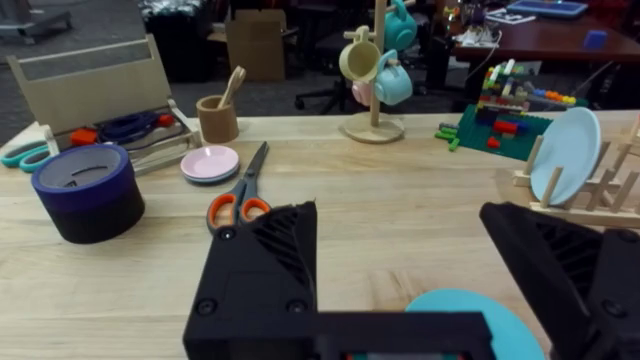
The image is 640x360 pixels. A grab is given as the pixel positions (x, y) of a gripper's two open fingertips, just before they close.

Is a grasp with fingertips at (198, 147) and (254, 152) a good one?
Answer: No

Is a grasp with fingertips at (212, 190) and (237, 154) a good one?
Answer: Yes

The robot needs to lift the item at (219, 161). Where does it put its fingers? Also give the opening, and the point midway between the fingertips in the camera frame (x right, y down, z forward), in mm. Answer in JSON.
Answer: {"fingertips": [[179, 176], [243, 163]], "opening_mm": 90, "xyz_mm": [-150, -20, 521]}

